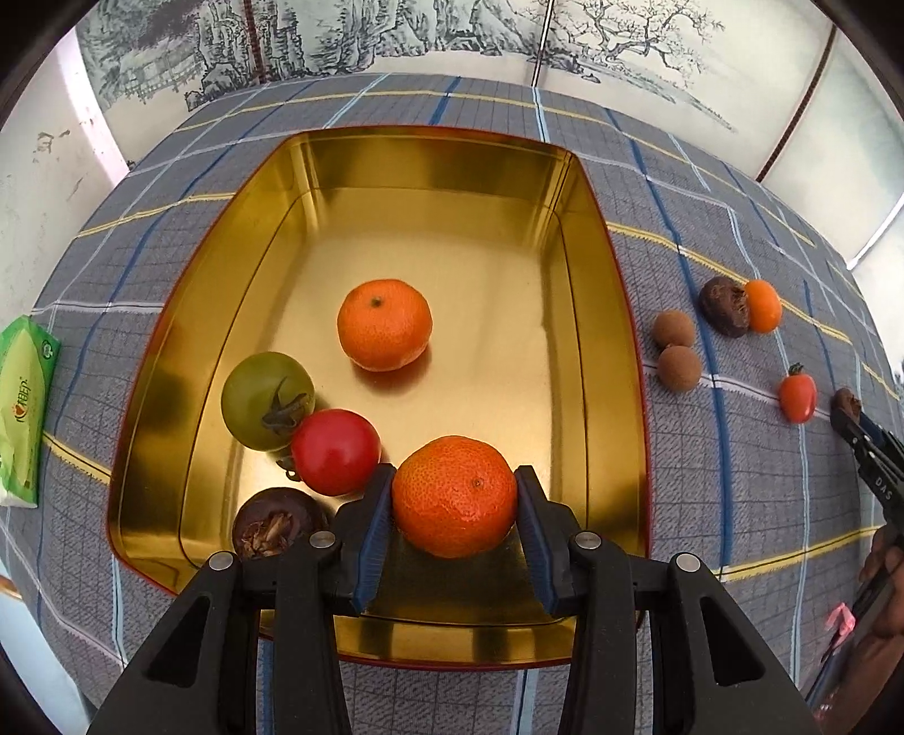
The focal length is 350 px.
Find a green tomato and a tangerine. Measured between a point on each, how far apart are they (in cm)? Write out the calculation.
Green tomato: pixel (268, 394), depth ≈ 10.7 cm
Tangerine: pixel (453, 491), depth ≈ 9.4 cm
Difference in the image plane ≈ 6.8 cm
Depth difference = 10.7 - 9.4 = 1.3 cm
Straight-line distance = √(difference in the image plane² + depth difference²) = √(6.8² + 1.3²) = 6.9 cm
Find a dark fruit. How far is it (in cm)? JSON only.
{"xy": [274, 517], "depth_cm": 9.9}
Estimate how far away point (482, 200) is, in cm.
20.1
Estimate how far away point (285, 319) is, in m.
0.16
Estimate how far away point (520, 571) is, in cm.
11.8
